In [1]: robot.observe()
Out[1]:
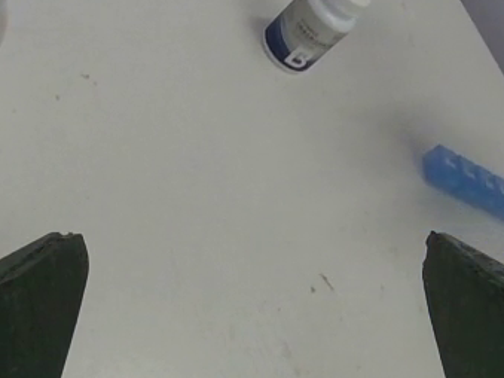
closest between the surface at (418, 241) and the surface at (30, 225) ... The surface at (30, 225)
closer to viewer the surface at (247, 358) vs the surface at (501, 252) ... The surface at (247, 358)
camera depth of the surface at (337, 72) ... 54.1 centimetres
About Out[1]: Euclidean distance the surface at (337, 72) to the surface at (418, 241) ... 17.1 centimetres
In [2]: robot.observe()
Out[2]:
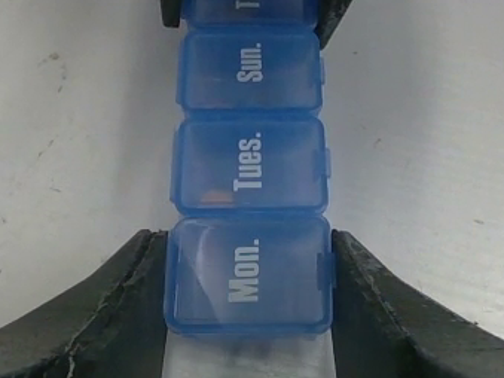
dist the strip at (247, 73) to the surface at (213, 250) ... 5.0 centimetres
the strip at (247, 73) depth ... 15.7 centimetres
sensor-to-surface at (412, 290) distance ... 10.3 centimetres
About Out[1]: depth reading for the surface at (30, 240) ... 30.4 centimetres
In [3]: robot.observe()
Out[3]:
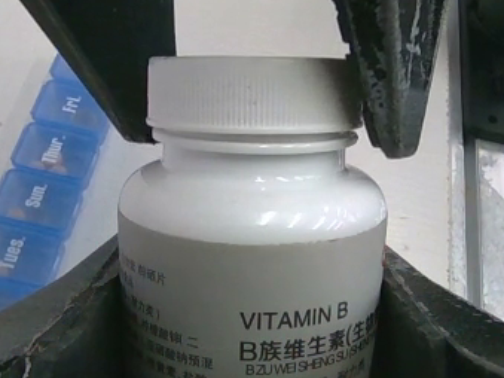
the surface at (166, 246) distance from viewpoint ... 9.3 centimetres
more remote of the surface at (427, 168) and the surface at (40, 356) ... The surface at (427, 168)
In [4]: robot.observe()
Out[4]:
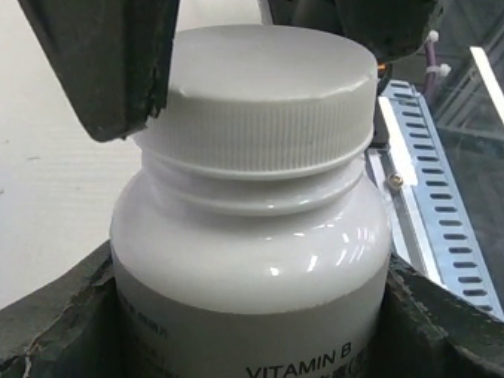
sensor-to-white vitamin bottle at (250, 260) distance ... 8.6 centimetres
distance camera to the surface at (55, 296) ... 9.9 centimetres
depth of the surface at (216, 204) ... 8.4 centimetres
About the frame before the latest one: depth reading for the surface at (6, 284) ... 26.1 centimetres
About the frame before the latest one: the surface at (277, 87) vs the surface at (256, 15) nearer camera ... The surface at (277, 87)
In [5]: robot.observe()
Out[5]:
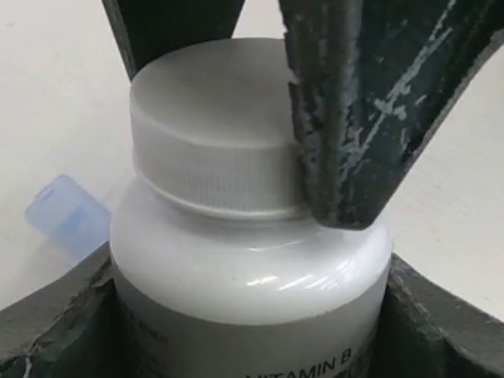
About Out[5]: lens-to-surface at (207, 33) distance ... 10.8 centimetres
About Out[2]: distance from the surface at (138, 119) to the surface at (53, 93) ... 3.0 centimetres
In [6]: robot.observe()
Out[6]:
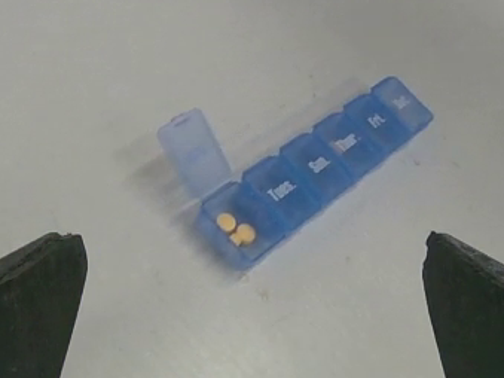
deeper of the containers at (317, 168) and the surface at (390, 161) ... The surface at (390, 161)
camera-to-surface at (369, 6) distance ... 44.1 centimetres
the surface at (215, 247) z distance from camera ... 28.9 centimetres
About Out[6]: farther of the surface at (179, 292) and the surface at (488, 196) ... The surface at (488, 196)
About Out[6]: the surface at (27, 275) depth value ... 11.4 centimetres
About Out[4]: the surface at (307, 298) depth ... 8.8 centimetres
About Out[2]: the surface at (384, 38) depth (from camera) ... 19.3 centimetres
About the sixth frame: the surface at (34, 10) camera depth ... 33.7 centimetres
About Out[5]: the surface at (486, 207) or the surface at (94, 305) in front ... The surface at (94, 305)
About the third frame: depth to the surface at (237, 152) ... 9.2 centimetres
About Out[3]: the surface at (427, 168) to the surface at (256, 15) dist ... 14.9 centimetres
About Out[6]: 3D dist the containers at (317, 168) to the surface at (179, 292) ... 9.8 centimetres
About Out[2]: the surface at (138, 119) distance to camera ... 18.2 centimetres
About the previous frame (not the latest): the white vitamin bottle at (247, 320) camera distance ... 8.5 centimetres
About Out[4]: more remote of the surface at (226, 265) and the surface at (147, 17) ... The surface at (226, 265)
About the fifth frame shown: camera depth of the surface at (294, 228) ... 8.5 centimetres
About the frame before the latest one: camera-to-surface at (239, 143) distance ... 7.7 centimetres
